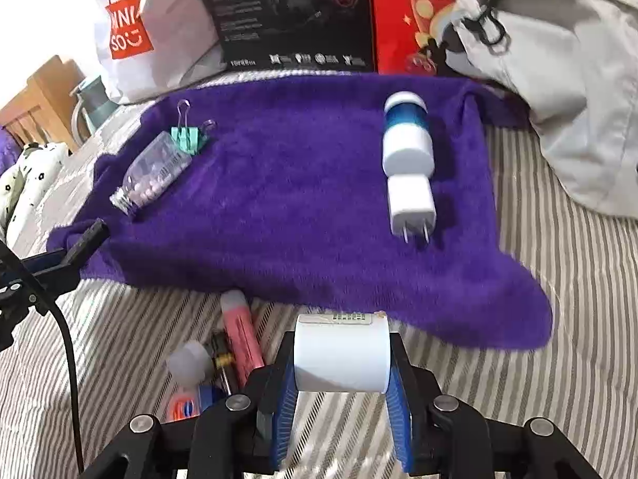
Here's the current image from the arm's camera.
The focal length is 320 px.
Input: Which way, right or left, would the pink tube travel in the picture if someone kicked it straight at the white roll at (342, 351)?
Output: right
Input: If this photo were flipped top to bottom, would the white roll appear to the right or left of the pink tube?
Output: right
